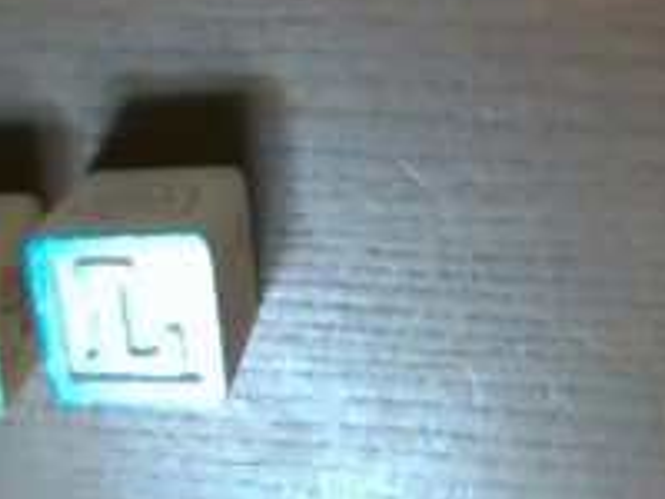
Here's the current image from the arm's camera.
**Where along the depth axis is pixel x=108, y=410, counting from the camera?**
8.4 inches

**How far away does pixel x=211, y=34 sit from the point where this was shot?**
7.1 inches

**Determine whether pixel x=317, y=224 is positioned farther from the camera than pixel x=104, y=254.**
yes

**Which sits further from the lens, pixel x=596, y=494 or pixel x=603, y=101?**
pixel x=596, y=494

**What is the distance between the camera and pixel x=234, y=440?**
8.4 inches

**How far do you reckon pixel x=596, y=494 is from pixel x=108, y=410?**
3.8 inches

